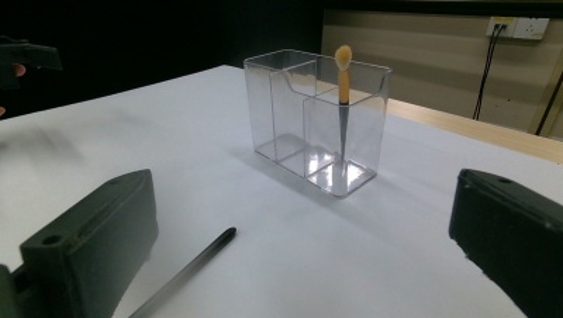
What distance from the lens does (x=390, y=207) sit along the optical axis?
0.252 m

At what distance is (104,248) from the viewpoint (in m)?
0.058

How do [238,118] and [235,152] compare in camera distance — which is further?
[238,118]

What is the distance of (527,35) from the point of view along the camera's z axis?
1.107m

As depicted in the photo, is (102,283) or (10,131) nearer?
(102,283)

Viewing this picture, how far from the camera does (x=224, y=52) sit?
3.562 feet

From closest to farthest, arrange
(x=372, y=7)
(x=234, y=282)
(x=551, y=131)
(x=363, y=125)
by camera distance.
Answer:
(x=234, y=282), (x=363, y=125), (x=372, y=7), (x=551, y=131)

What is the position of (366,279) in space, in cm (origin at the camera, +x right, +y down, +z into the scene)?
(5.4, 7.6, 19.4)

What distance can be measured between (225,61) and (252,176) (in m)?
0.895

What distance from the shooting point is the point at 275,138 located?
0.301m

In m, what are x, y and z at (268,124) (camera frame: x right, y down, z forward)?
(-0.013, -0.034, 0.300)

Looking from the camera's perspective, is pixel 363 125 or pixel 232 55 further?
pixel 232 55

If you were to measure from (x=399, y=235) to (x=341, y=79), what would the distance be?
0.120 metres

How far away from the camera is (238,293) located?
189 millimetres

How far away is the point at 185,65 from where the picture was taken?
100.9cm

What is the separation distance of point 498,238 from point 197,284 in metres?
0.175

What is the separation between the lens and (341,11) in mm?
1600

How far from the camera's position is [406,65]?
1473 millimetres

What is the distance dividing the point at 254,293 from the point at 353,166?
0.423 ft

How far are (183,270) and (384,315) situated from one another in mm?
127

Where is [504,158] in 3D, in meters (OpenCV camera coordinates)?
(0.221, -0.001, 0.306)

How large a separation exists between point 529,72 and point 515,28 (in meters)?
0.175

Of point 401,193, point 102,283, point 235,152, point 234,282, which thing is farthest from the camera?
point 235,152
